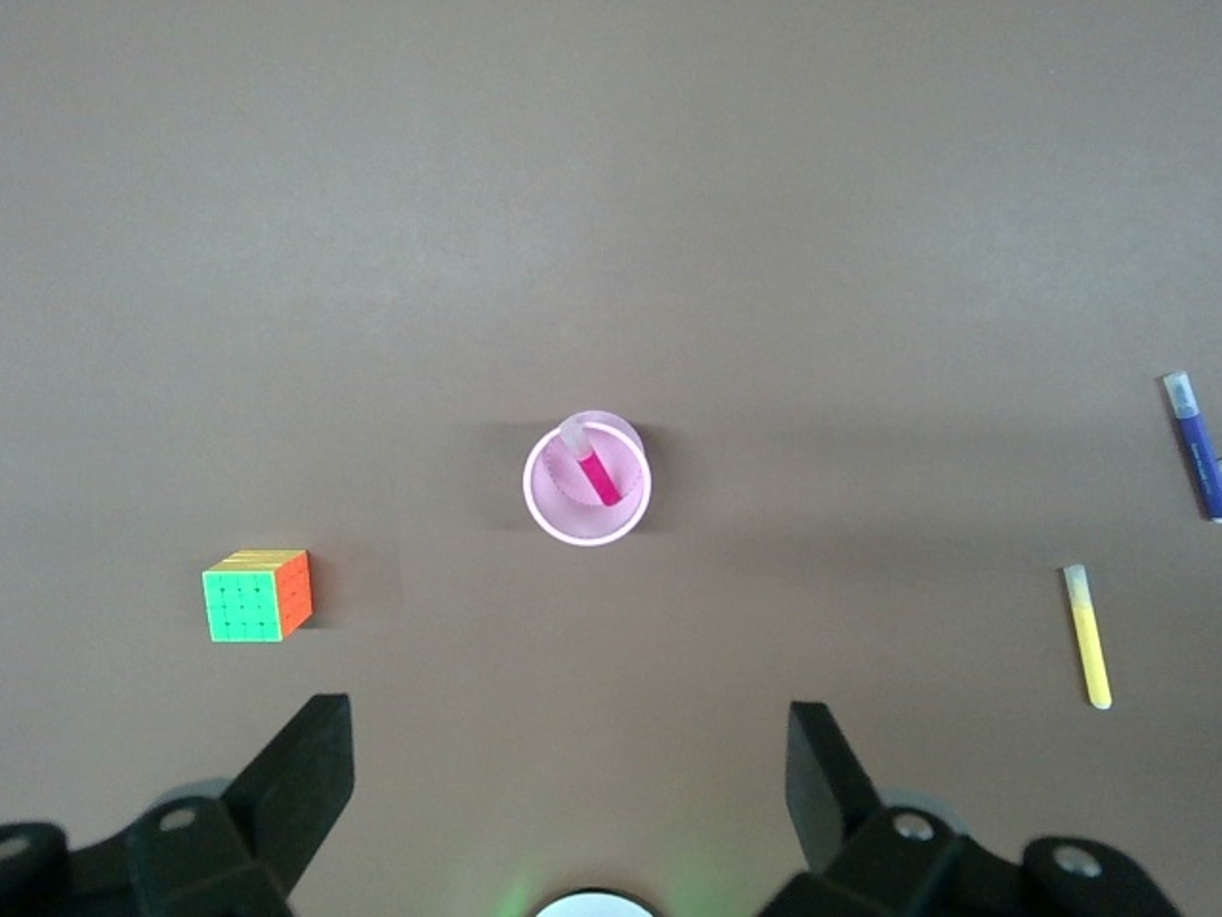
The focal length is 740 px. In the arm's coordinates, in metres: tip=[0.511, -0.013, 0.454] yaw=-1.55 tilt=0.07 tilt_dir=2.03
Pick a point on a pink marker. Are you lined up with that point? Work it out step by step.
Pink marker: pixel (598, 474)
Going straight down, the gripper lands at: (635, 486)
Offset right in the image ≈ -0.029 m
Offset up in the image ≈ 0.008 m
Image right, in the arm's axes = (cos(yaw), sin(yaw)) = (cos(-1.55), sin(-1.55)) = (0.021, -1.000)
Image up, in the arm's axes = (-sin(yaw), cos(yaw)) = (1.000, 0.021)
Move = offset right * image right + offset up * image up = -0.029 * (0.021, -1.000) + 0.008 * (1.000, 0.021) = (0.007, 0.029) m
New position = tip + move = (0.511, -0.013) + (0.007, 0.029) = (0.518, 0.016) m
Distance to move = sqrt(0.007^2 + 0.029^2) = 0.030 m
Lined up (within 0.02 m)? 0.030 >= 0.02, so no
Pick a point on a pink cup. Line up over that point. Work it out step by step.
Pink cup: pixel (556, 520)
Going straight down, the gripper lands at: (635, 486)
Offset right in the image ≈ -0.058 m
Offset up in the image ≈ -0.023 m
Image right, in the arm's axes = (cos(yaw), sin(yaw)) = (cos(-1.55), sin(-1.55)) = (0.021, -1.000)
Image up, in the arm's axes = (-sin(yaw), cos(yaw)) = (1.000, 0.021)
Move = offset right * image right + offset up * image up = -0.058 * (0.021, -1.000) + (-0.023) * (1.000, 0.021) = (-0.024, 0.058) m
New position = tip + move = (0.511, -0.013) + (-0.024, 0.058) = (0.487, 0.045) m
Distance to move = sqrt((-0.024)^2 + 0.058^2) = 0.063 m
Lined up to begin with (within 0.02 m)? 0.063 >= 0.02, so no
